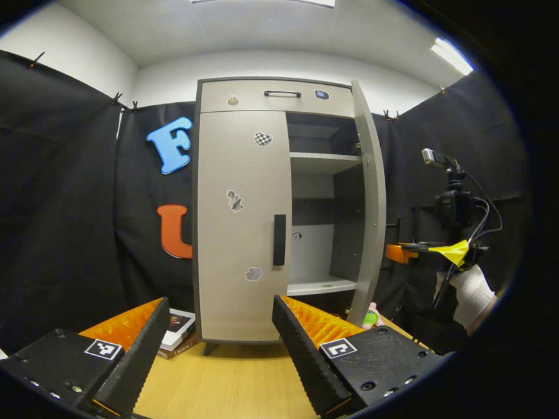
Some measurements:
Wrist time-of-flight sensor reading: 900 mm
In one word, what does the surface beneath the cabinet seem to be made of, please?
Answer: Wood
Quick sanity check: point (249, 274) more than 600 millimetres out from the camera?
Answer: Nope
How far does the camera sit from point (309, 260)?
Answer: 842 millimetres
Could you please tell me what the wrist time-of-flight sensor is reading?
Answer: The wrist time-of-flight sensor is reading 900 mm.
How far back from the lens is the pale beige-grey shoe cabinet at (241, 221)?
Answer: 511 millimetres
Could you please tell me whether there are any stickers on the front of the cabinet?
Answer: Yes, there are stickers on the front of the cabinet.
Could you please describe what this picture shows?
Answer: A pale cabinet with one door open stands on a wooden surface in front of black curtains, with a blue letter F and an orange letter U hanging to its left and gripper jaws in the foreground.
